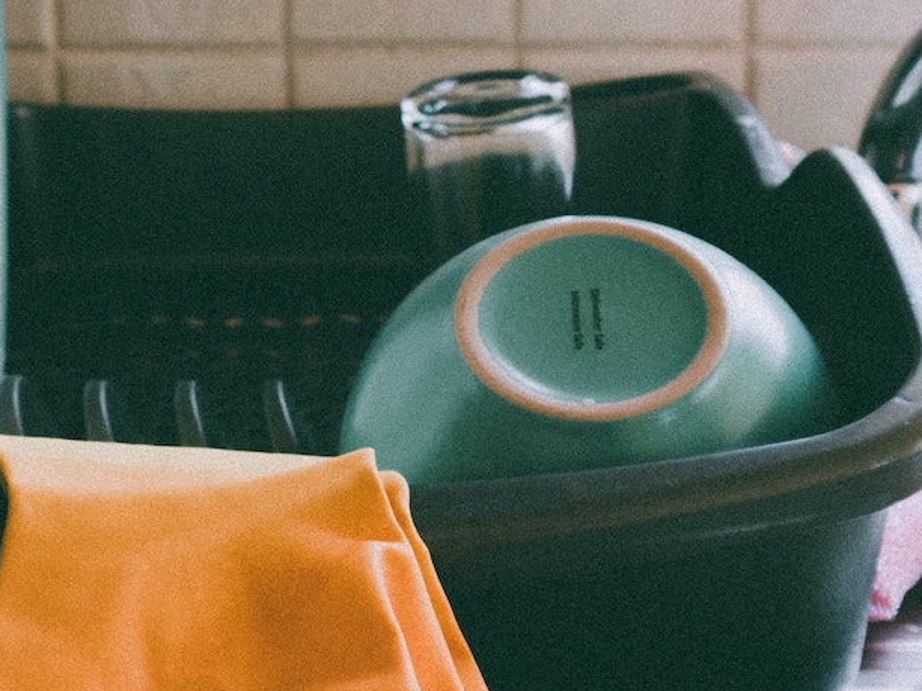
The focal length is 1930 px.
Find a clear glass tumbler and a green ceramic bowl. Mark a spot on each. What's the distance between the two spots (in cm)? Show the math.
Clear glass tumbler: pixel (488, 152), depth ≈ 78.8 cm
Green ceramic bowl: pixel (585, 357), depth ≈ 56.3 cm
Offset across the image ≈ 7.0 cm
Depth offset = 78.8 - 56.3 = 22.5 cm
Straight-line distance = √(offset across the image² + depth offset²) = √(7.0² + 22.5²) = 23.6 cm
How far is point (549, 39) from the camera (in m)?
0.980
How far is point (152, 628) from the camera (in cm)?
48.9
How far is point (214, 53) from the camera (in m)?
0.986
